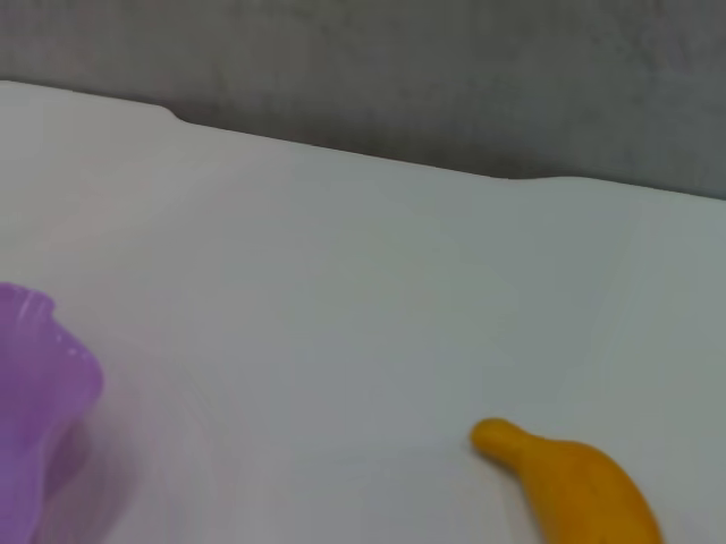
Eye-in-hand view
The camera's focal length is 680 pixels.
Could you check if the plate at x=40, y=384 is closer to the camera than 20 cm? no
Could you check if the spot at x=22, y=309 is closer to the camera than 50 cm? yes
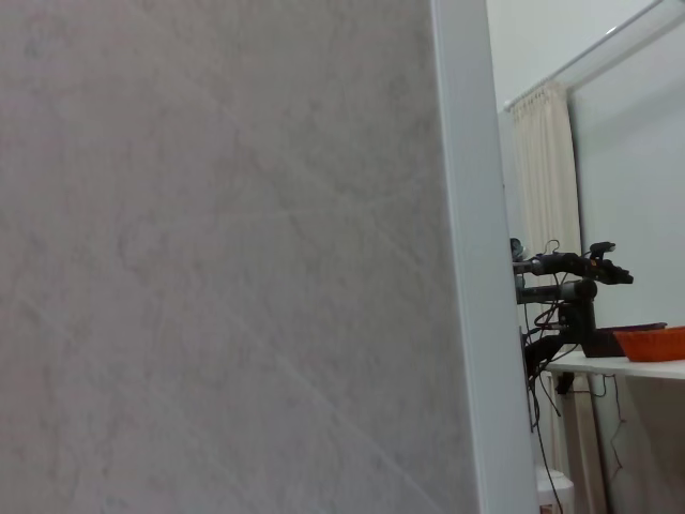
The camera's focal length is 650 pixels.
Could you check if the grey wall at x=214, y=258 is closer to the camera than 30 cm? no
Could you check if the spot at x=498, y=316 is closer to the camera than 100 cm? yes
